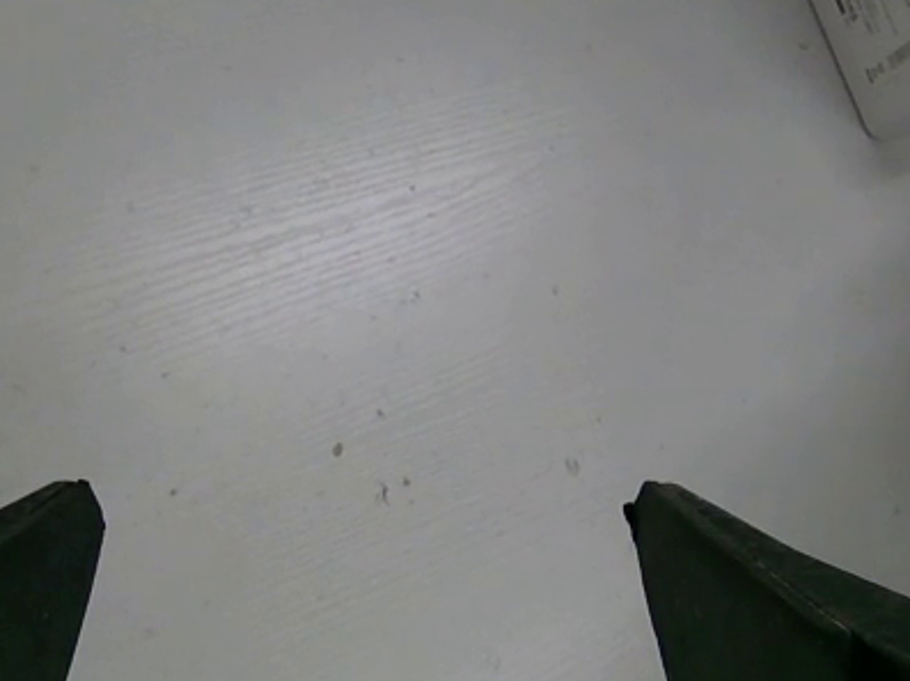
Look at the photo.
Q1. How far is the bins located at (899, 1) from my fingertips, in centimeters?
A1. 44.1 centimetres

